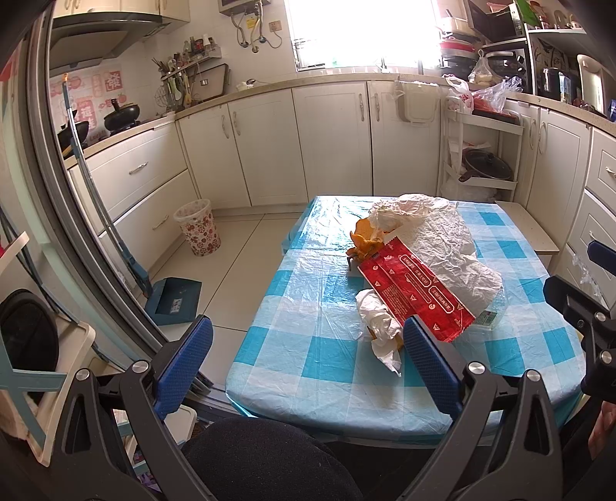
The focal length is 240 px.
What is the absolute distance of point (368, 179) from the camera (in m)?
1.187

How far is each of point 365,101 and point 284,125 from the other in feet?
1.406

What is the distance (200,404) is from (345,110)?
4.353ft

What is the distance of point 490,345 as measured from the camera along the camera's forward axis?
0.208 m

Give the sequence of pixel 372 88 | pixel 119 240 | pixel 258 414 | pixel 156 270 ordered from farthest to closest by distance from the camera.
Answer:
pixel 156 270, pixel 372 88, pixel 119 240, pixel 258 414

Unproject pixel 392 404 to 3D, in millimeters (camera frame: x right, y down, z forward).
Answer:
(85, 152, 187)

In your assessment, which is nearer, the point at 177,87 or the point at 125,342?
the point at 125,342

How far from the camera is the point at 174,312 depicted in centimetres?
87.9

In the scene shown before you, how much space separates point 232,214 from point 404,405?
4.901 feet

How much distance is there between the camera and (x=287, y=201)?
138.1 centimetres

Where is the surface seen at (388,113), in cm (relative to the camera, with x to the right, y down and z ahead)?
(38.9, -65.3, 94.5)

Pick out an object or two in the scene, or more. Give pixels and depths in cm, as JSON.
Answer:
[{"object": "white rack", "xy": [489, 182], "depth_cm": 79.7}, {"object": "patterned waste basket", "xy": [197, 227], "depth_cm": 111.0}, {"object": "red wrapper", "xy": [418, 291], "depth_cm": 24.1}, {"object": "blue dustpan", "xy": [175, 299], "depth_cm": 94.6}, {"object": "blue-checked table", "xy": [316, 347], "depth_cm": 25.9}, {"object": "crumpled white plastic bag", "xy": [443, 239], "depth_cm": 26.3}]

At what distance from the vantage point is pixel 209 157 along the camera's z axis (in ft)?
4.136

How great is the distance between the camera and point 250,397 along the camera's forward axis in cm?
21.1

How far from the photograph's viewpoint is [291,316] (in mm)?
300

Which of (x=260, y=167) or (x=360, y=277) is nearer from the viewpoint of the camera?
(x=360, y=277)

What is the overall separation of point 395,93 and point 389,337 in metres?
1.080

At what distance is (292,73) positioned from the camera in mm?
1319
